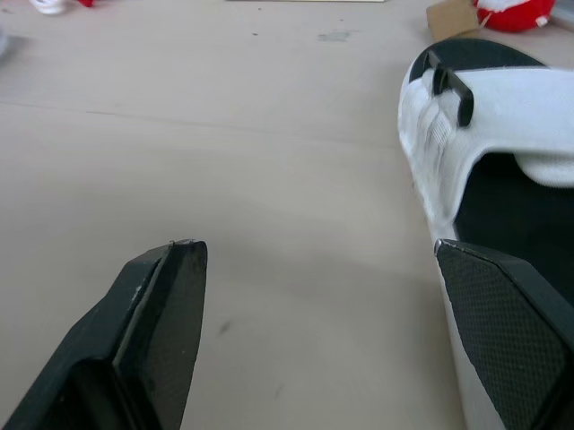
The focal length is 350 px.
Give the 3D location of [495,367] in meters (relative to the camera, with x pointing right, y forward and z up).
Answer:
(0.043, 0.072, -0.031)

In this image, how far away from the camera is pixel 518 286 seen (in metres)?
0.07

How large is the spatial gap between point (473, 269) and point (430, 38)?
29.4cm

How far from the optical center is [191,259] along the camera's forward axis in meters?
0.09

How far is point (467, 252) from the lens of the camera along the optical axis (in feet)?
0.28

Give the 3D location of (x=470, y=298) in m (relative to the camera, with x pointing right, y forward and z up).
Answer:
(0.044, 0.083, -0.019)

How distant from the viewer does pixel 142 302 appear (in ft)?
0.21

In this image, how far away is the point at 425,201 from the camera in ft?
0.50

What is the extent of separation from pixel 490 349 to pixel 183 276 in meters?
0.07

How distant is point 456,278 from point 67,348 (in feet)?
0.28

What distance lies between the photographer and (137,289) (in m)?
0.07

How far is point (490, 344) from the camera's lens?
0.243 feet

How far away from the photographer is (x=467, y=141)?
13.4 cm

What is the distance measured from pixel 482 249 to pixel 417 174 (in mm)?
91

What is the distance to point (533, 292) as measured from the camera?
0.07 meters

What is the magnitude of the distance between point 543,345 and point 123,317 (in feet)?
0.23

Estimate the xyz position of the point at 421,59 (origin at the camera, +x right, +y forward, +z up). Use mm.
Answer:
(78, 204, 93)
